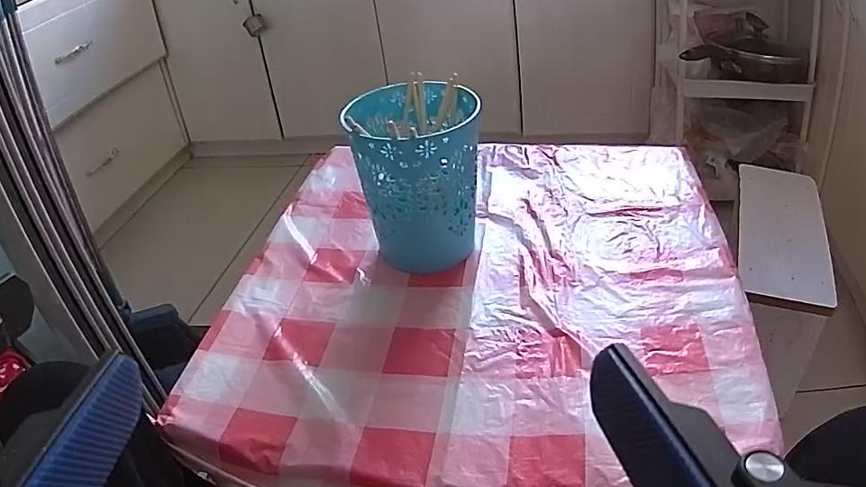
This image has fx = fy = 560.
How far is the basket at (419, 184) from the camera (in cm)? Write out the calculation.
Actual size ≈ 10.7 cm
Opposite edges: (358, 177), (476, 180)
Apparent size = √((476 − 358)² + (180 − 177)²) = 118 px
Depth = focal length × actual size ÷ apparent size = 560 × 10.7 ÷ 118 = 50.8 cm
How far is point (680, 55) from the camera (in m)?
1.01
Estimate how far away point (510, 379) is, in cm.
41.0
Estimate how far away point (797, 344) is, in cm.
61.5
